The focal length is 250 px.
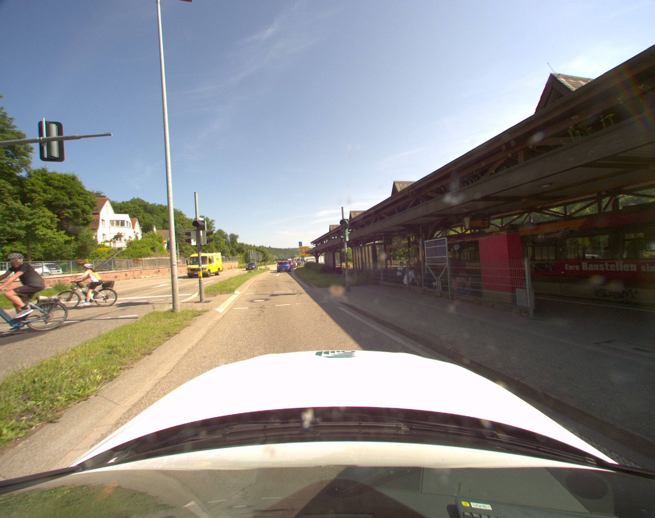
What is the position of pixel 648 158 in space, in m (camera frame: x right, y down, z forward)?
(5.76, -1.77, 4.46)

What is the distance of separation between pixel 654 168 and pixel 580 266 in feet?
32.6

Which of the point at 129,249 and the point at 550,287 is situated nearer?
the point at 550,287

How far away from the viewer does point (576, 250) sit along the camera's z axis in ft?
45.9

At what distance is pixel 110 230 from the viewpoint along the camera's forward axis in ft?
142

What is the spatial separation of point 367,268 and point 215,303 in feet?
28.0

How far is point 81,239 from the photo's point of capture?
1205 inches

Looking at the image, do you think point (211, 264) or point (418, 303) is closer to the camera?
point (418, 303)

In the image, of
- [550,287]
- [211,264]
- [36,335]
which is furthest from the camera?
[211,264]

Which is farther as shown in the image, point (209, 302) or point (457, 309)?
point (209, 302)

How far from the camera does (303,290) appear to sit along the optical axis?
41.0 feet

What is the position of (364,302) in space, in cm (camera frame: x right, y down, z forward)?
(102, 143, 784)

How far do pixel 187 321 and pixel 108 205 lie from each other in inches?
2117

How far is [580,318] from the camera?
17.2 feet

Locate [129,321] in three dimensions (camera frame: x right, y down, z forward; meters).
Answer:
(-5.60, 1.74, 6.77)

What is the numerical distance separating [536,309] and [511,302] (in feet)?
1.91

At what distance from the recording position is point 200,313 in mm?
6855

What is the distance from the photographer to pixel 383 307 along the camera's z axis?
274 inches

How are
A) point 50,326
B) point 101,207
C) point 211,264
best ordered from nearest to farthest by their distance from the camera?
point 50,326
point 211,264
point 101,207

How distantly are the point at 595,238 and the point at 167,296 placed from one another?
22.8 metres

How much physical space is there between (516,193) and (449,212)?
244 centimetres

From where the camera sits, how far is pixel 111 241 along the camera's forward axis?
1463 inches

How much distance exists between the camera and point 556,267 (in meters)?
13.3
